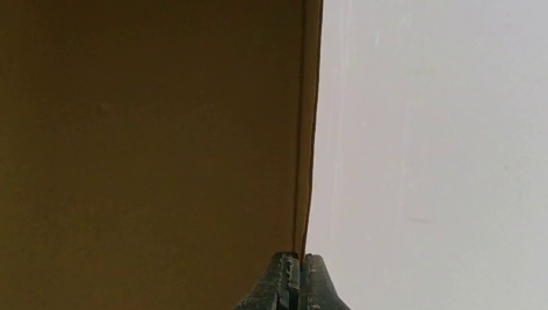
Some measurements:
**Question:** What is the depth value of the surface at (27, 144)?
A) 66 centimetres B) 17 centimetres C) 33 centimetres
**Answer:** B

**Question:** What is the depth value of the surface at (159, 203)?
A) 23 centimetres B) 11 centimetres C) 16 centimetres
**Answer:** C

**Question:** Is the surface at (315, 304) more in the foreground than the surface at (38, 167)?
A) No B) Yes
**Answer:** B

**Question:** So how far is the surface at (546, 196) from the surface at (315, 304)?
A) 22 centimetres B) 46 centimetres
**Answer:** B

**Question:** what depth is the surface at (62, 103) at
A) 17 centimetres B) 28 centimetres
**Answer:** A

**Question:** Say the depth of the surface at (546, 196).
A) 47 centimetres B) 94 centimetres
**Answer:** A

